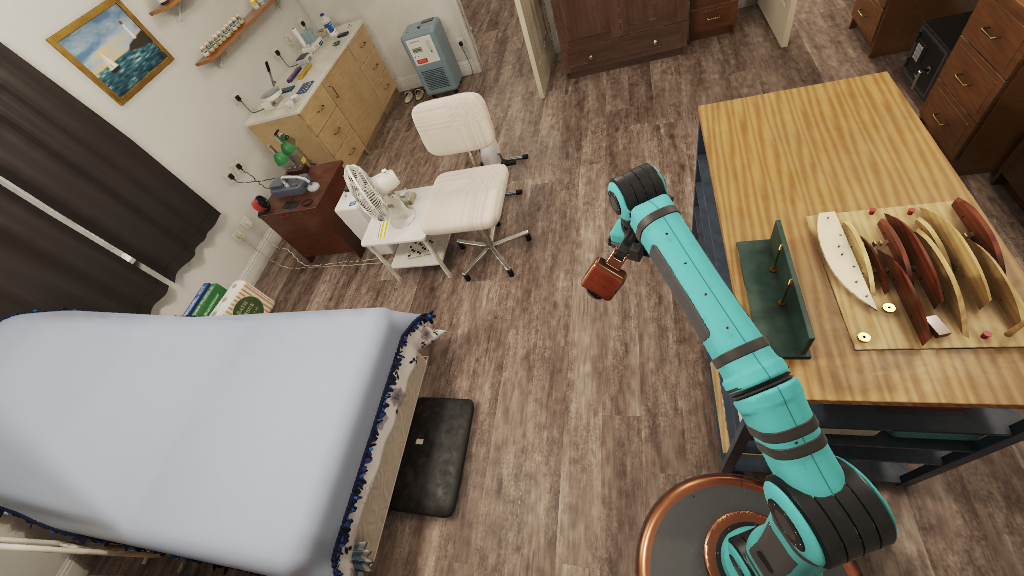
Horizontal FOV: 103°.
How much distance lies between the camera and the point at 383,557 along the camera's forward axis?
6.173ft

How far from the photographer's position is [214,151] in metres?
3.140

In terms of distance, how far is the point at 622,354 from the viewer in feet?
6.855

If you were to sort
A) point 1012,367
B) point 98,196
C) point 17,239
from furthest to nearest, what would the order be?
1. point 98,196
2. point 17,239
3. point 1012,367

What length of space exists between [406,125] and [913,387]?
13.857 feet

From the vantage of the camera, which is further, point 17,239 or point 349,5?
point 349,5

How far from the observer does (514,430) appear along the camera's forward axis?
2.034m

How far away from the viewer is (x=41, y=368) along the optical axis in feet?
5.884

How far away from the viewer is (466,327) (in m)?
2.483

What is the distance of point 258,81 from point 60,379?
281.1 centimetres

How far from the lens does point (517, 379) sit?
2186 mm

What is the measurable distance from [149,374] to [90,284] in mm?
941

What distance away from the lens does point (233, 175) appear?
3239 millimetres

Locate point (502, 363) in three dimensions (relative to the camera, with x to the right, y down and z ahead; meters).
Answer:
(-0.053, 0.419, 2.268)

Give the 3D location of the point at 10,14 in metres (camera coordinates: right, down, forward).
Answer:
(-2.641, -1.441, 2.154)

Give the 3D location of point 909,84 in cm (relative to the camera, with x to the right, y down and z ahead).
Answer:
(244.8, -125.3, 251.9)

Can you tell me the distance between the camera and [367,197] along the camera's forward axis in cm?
219.9

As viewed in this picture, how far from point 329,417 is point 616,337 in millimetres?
1401

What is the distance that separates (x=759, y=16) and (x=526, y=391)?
11.954 ft

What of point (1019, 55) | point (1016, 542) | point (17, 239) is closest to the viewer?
point (1016, 542)

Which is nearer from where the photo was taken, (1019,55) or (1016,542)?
(1016,542)

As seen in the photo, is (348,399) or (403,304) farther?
(403,304)

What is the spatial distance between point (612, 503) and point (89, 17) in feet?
12.988
